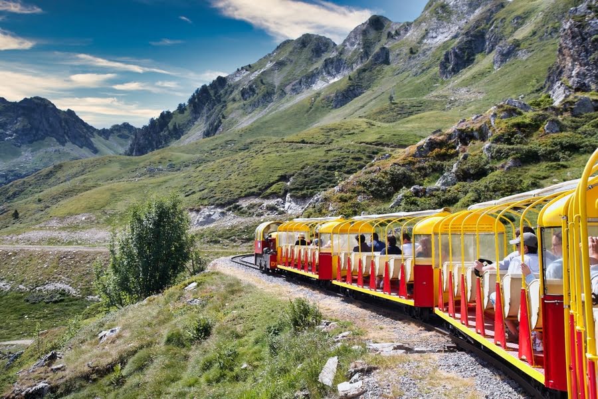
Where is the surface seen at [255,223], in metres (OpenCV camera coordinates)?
(-6.33, 3.53, 71.06)

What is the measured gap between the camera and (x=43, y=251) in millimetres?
74438

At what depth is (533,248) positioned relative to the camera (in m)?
7.77

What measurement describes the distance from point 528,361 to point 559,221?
7.71 feet

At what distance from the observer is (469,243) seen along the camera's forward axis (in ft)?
37.9

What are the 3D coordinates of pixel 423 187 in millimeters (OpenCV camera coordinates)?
(11108, -1096, 43562)

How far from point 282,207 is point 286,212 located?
277 centimetres

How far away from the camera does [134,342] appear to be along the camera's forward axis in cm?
1973

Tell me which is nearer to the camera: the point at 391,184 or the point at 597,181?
the point at 597,181

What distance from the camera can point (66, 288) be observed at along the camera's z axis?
5972 centimetres

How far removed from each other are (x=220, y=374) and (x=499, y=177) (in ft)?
98.9

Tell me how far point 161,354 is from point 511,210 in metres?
13.3

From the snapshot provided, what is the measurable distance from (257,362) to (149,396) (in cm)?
420

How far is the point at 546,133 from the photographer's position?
44688 millimetres

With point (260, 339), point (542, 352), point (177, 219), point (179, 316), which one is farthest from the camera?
point (177, 219)

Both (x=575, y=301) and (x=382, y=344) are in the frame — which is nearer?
(x=575, y=301)

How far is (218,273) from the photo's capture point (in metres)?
30.0

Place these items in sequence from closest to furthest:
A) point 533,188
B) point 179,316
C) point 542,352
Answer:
point 542,352, point 179,316, point 533,188

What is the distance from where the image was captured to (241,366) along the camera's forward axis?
13836mm

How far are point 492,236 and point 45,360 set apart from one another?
67.9ft

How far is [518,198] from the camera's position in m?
7.75

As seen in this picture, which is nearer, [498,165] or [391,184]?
[498,165]

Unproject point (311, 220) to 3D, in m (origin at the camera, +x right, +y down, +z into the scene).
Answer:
(0.71, 1.14, 26.72)
